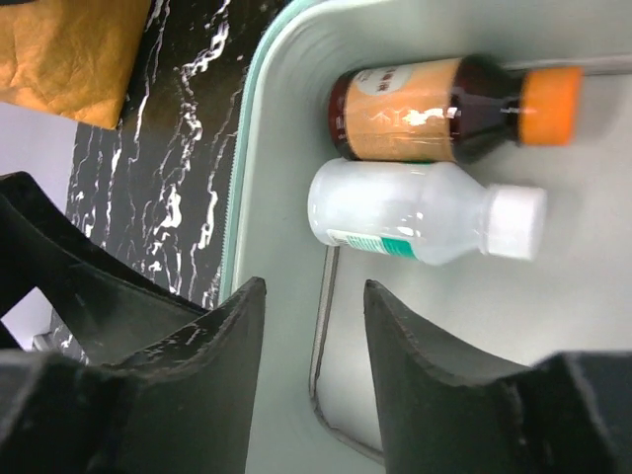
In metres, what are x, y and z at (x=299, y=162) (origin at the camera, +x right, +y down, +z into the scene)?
(-0.010, -0.038, 0.185)

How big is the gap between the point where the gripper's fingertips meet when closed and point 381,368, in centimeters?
4.5

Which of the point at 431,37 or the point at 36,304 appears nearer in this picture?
the point at 431,37

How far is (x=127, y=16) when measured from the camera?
33.9cm

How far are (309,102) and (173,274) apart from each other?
0.244 meters

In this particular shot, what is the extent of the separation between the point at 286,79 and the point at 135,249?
30.6 cm

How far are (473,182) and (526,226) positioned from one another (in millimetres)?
30

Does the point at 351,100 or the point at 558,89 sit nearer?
the point at 558,89

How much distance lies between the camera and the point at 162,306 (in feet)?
0.572

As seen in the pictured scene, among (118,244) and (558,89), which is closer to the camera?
(558,89)

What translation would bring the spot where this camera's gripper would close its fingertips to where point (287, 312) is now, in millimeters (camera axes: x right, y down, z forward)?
(-15, 18, 52)

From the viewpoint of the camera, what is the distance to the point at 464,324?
191mm

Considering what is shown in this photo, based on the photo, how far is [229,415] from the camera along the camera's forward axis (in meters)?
0.092

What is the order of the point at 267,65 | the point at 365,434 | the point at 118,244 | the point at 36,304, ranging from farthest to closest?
1. the point at 36,304
2. the point at 118,244
3. the point at 365,434
4. the point at 267,65

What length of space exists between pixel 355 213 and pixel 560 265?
0.300 ft

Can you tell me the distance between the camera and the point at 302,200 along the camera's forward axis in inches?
7.62

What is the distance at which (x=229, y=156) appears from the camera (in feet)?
1.005

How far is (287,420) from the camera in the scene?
0.213 meters

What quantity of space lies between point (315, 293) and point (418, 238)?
8.1 cm

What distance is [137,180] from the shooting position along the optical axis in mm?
393

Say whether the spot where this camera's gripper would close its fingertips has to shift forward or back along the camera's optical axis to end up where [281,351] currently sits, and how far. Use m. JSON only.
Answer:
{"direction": "forward", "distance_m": 0.053}

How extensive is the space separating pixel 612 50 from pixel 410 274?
127mm

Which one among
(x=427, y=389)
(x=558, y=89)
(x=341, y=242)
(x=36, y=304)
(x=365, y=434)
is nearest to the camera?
(x=427, y=389)

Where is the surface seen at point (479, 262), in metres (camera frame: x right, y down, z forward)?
(0.078, 0.010, 0.188)

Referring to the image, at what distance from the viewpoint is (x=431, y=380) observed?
0.215ft

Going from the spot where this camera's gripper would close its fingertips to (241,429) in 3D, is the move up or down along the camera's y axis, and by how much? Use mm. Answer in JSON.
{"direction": "down", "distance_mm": 32}

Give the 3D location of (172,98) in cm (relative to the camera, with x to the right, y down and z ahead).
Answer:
(-13.5, -13.1, 35.1)
